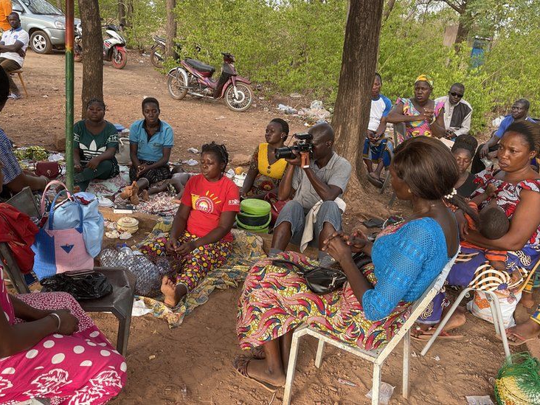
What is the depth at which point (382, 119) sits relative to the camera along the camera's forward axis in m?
6.86

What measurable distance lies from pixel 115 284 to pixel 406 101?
526cm

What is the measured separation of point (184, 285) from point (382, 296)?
1.81 meters

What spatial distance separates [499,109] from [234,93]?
20.5 feet

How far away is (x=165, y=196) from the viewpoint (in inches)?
218

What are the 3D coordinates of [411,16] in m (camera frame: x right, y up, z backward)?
(4.47, 5.90, -15.49)

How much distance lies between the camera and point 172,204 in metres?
5.32

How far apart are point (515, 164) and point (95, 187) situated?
4262 mm

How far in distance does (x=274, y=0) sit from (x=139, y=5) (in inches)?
232

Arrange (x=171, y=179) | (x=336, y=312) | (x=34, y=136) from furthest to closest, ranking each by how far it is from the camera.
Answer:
(x=34, y=136)
(x=171, y=179)
(x=336, y=312)

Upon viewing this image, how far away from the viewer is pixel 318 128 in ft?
13.4

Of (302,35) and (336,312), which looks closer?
(336,312)

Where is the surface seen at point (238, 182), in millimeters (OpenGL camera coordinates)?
(-394, 249, -6012)

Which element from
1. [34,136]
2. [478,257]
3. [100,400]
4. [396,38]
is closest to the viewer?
[100,400]

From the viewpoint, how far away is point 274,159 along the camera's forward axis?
193 inches

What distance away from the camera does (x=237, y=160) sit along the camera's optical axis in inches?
273

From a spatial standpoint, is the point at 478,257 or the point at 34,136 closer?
the point at 478,257

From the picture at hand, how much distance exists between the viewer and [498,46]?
11.6m

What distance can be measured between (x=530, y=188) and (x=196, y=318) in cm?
247

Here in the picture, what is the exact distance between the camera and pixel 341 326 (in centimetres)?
253

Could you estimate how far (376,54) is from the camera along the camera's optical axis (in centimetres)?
553

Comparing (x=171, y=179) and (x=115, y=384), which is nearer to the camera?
(x=115, y=384)

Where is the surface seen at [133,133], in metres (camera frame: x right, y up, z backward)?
(-1.63, 0.82, -5.67)
